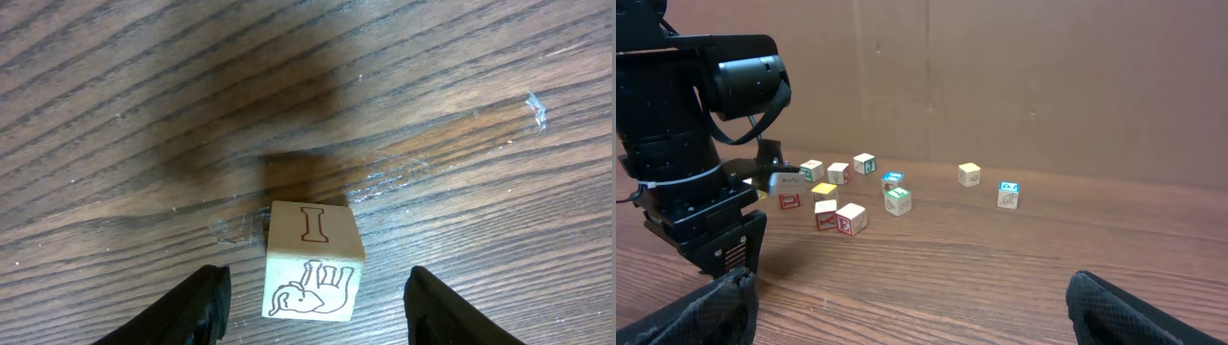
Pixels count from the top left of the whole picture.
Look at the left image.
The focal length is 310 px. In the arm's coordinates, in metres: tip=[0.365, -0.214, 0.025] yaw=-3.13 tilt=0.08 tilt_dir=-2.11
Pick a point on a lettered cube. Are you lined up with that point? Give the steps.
Lettered cube: pixel (311, 259)
Where the gripper would land: (304, 283)
Error right in the picture ≈ 0.002 m
Error up in the picture ≈ 0.008 m
Picture right, in the arm's axes = (cos(yaw), sin(yaw)) = (cos(-3.13), sin(-3.13)) = (-1.000, -0.012)
Picture up, in the arm's axes = (-sin(yaw), cos(yaw)) = (0.012, -1.000)
Move = error right · picture right + error up · picture up = 0.002 · (-1.000, -0.012) + 0.008 · (0.012, -1.000) = (-0.002, -0.008) m
Target = tip + move = (0.365, -0.214) + (-0.002, -0.008) = (0.363, -0.222) m
Length of the move = √((-0.002)² + (-0.008)²) = 0.008 m
Lined up (within 0.02 m)? 0.008 < 0.02, so yes
